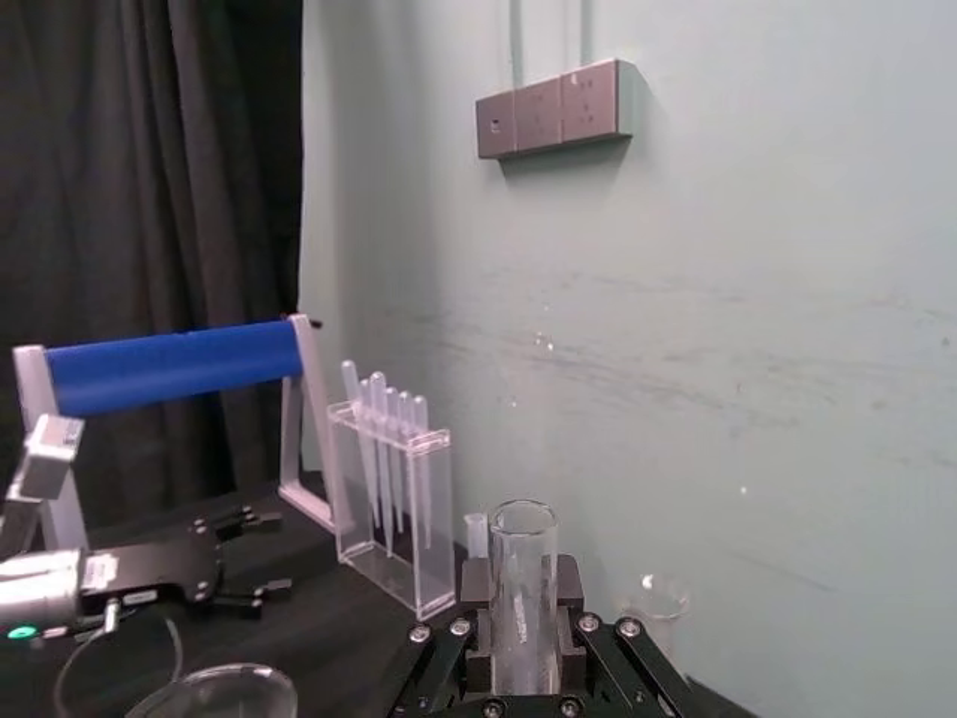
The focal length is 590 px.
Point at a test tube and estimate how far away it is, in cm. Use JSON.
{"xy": [524, 524], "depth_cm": 15.3}
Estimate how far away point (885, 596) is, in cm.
61.4
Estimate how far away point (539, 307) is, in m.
0.923
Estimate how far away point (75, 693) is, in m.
0.497
